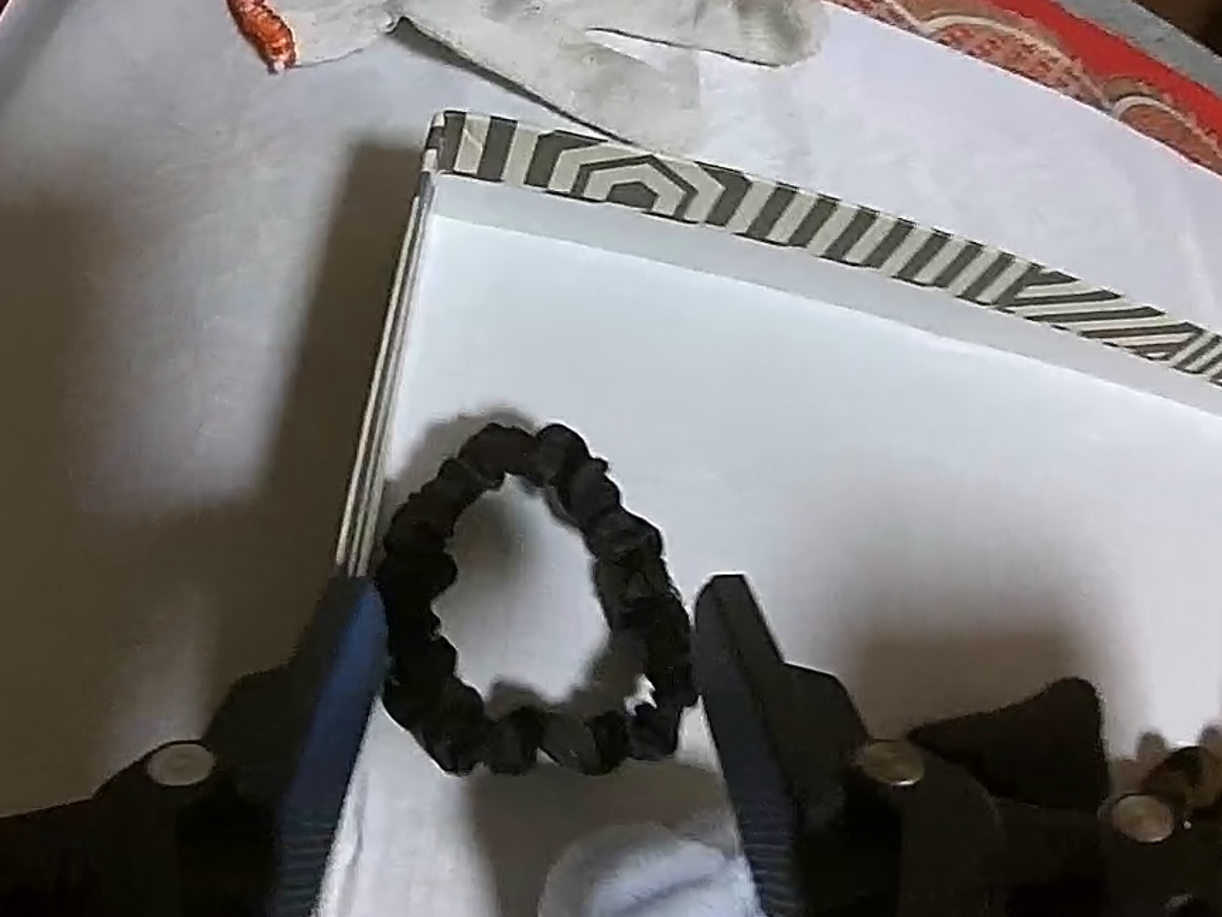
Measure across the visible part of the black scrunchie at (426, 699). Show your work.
Physical span ≈ 6.2 cm
Opposite edges: (520, 427), (543, 753)
Span in the image = √((543 - 520)² + (753 - 427)²) = 327 px
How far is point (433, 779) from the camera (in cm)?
14.7
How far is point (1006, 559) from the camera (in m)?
0.194
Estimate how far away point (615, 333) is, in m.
0.195
